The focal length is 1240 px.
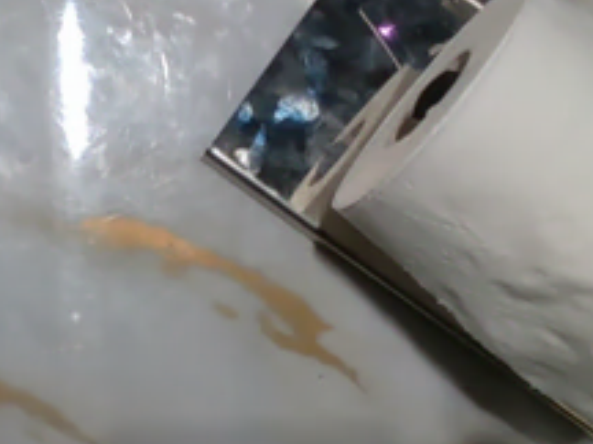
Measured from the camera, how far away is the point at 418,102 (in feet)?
1.206

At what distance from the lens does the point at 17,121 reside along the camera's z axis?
0.416 metres

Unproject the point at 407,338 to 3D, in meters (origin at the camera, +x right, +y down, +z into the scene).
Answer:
(0.038, 0.040, 0.437)

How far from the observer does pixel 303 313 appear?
0.432 m

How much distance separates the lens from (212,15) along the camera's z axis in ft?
1.406

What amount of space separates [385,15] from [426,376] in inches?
4.87

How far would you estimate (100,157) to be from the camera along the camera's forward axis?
42.1 cm

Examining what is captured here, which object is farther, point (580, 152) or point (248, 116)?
point (248, 116)

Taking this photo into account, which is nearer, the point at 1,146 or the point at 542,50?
the point at 542,50

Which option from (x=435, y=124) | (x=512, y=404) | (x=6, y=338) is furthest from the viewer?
(x=512, y=404)

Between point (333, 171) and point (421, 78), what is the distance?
4.4 cm

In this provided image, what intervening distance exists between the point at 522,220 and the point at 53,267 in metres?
0.163

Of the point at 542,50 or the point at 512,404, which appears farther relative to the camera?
the point at 512,404

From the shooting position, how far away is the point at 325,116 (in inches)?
16.84

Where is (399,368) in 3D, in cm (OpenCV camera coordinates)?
(3.5, 5.1, 43.6)

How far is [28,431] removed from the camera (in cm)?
41.4

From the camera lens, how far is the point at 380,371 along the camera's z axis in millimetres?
435

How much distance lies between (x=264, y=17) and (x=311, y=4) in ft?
0.054

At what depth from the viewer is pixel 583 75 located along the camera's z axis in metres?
0.334

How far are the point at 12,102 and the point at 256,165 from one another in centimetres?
8.6

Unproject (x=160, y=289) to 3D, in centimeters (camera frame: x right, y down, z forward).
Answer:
(-4.6, 2.3, 42.3)

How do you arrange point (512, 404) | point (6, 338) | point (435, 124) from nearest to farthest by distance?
1. point (435, 124)
2. point (6, 338)
3. point (512, 404)

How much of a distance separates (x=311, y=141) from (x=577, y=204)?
0.119 metres
